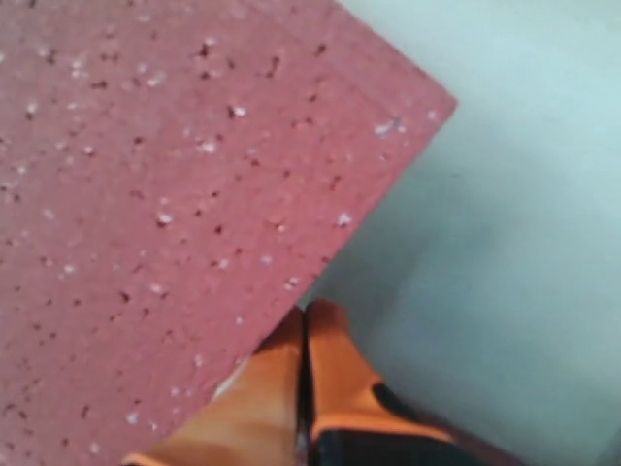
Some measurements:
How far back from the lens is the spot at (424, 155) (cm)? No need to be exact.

18 centimeters

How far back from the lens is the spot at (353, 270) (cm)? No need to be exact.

19 centimeters

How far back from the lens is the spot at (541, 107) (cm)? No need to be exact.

18 centimeters

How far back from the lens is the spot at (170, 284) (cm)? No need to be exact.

9 centimeters

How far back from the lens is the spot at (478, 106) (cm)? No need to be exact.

18 centimeters

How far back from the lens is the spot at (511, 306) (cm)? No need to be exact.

19 centimeters

